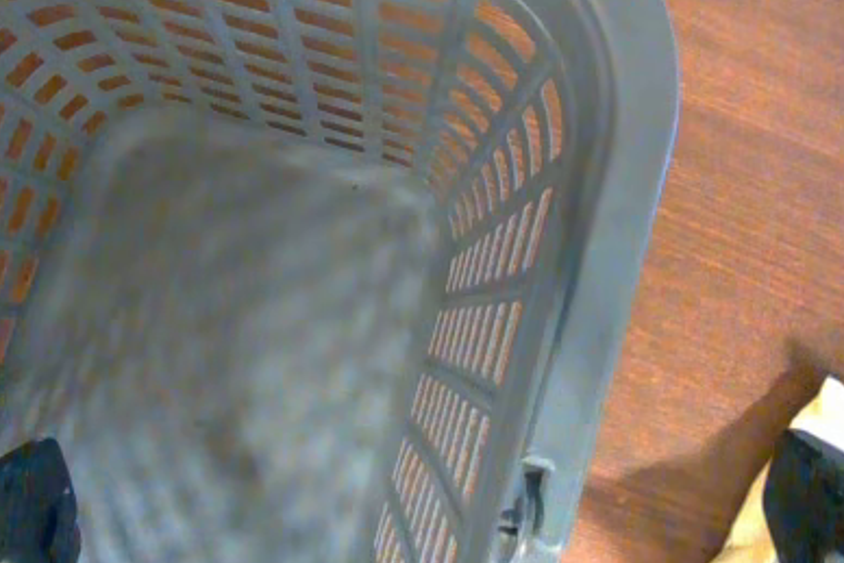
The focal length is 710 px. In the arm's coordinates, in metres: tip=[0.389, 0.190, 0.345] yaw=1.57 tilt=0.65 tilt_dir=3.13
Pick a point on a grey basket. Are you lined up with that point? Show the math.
Grey basket: at (307, 38)
Where the gripper would land if lowered vertically: (413, 389)
Error right in the picture ≈ -0.048 m
Error up in the picture ≈ 0.152 m
Picture right, in the arm's axes = (cos(yaw), sin(yaw)) = (cos(1.57), sin(1.57)) = (0.001, 1.000)
Picture up, in the arm's axes = (-sin(yaw), cos(yaw)) = (-1.000, 0.001)
Move = error right * picture right + error up * picture up = -0.048 * (0.001, 1.000) + 0.152 * (-1.000, 0.001) = (-0.152, -0.048) m
Target = tip + move = (0.389, 0.190) + (-0.152, -0.048) = (0.237, 0.142) m
Distance to move = sqrt((-0.152)^2 + (-0.048)^2) = 0.159 m
Lined up (within 0.02 m)? 0.159 >= 0.02, so no
